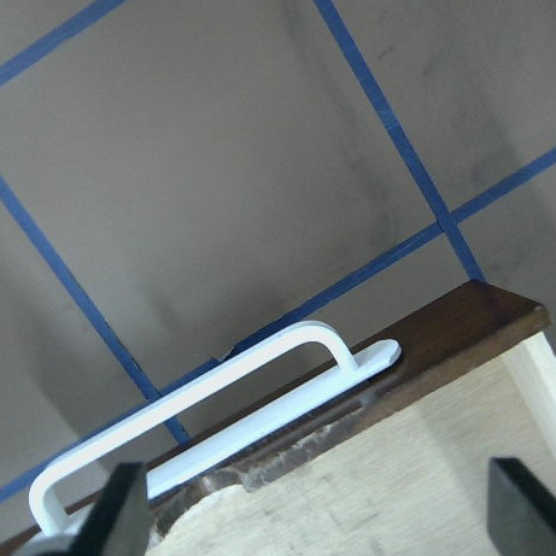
Query: aligned with the handle at x=380, y=356 within 2 cm? Answer in JSON.
Result: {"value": false}
Query: How far must I push the gripper forward so the fingertips line up with the handle at x=380, y=356, in cm? Answer in JSON.
Result: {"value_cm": 9.4}
